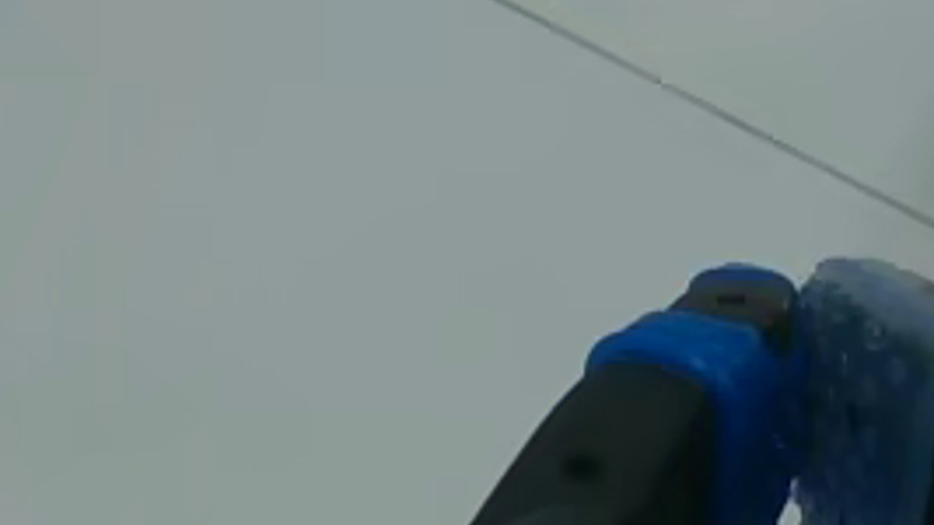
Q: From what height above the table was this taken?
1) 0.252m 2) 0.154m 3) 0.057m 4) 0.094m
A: 1
